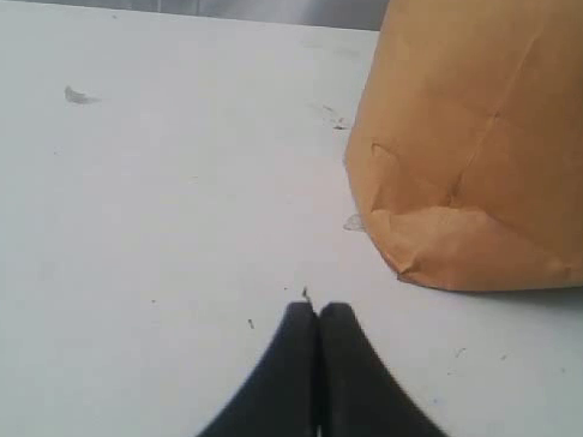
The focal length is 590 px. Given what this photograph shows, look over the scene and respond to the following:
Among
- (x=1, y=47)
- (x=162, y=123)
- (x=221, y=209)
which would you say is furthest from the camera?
(x=1, y=47)

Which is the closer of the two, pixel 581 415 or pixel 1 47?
pixel 581 415

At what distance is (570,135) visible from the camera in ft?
0.951

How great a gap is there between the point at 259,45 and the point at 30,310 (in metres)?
0.429

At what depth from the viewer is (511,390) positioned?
32.7 cm

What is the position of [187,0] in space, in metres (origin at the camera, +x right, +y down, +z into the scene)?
(-0.136, -0.287, 0.771)

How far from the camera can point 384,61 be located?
14.81 inches

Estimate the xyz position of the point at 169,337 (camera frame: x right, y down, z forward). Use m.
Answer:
(-0.064, 0.063, 0.318)

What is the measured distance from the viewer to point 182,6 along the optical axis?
0.775 m

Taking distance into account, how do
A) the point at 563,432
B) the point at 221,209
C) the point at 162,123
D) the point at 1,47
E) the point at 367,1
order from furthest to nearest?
1. the point at 367,1
2. the point at 1,47
3. the point at 162,123
4. the point at 221,209
5. the point at 563,432

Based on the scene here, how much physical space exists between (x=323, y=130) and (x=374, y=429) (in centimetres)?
46.4

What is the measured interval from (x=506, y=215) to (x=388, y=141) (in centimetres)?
8.9

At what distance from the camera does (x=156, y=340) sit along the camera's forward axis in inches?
12.41

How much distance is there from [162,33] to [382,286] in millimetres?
406

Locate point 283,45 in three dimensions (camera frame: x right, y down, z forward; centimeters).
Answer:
(-0.9, -19.9, 67.0)

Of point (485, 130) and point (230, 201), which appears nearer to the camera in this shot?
point (485, 130)

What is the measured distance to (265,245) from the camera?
0.389 m

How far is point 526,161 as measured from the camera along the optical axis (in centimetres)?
31.3

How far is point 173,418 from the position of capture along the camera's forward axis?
0.282 metres

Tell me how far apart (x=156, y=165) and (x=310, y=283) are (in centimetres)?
15.7

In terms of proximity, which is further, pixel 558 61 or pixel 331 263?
pixel 331 263

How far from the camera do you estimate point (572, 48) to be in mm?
260

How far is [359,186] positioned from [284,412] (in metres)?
0.348
